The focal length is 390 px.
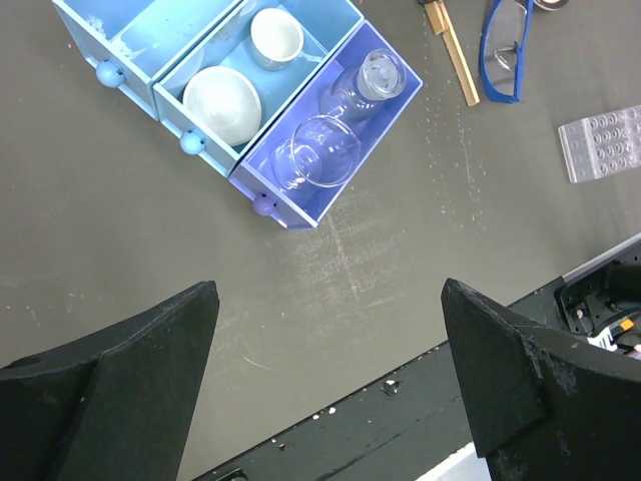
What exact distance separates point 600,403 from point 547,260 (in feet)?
1.594

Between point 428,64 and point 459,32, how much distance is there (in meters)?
0.063

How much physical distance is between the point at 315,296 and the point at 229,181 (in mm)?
134

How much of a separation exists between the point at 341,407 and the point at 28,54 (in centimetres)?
40.4

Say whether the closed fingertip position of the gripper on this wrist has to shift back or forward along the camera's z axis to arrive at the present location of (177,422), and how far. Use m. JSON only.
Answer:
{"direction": "back", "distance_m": 0.037}

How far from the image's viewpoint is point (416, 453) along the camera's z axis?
1.333 ft

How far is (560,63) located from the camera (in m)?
0.505

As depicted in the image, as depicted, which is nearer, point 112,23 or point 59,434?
point 59,434

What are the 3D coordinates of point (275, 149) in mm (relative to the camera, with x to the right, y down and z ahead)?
(-46, -85, 364)

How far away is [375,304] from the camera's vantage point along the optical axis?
401mm

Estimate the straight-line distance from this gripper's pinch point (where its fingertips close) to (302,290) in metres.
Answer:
0.229

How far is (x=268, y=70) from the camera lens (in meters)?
0.366

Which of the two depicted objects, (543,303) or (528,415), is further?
(543,303)

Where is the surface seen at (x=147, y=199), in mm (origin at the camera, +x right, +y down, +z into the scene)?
(-151, -35, 330)

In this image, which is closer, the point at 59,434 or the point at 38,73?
the point at 59,434

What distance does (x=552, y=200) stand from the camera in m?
0.492

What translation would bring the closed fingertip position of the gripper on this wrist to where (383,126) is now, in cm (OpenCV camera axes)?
(4.8, -11.7, 18.4)

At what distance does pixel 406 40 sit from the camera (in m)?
0.424

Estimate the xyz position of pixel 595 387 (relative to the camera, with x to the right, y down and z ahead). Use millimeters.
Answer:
(43, 23, 62)

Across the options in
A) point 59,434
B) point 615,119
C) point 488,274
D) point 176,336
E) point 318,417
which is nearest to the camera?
point 59,434

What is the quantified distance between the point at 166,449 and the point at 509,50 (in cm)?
54.0

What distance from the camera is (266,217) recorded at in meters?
0.365

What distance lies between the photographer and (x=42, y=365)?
0.071 metres

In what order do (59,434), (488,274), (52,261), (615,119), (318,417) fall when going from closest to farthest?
(59,434)
(52,261)
(318,417)
(488,274)
(615,119)

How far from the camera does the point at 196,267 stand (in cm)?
34.2

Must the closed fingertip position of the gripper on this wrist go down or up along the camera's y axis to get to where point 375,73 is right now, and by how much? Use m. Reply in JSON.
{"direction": "up", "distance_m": 0.150}
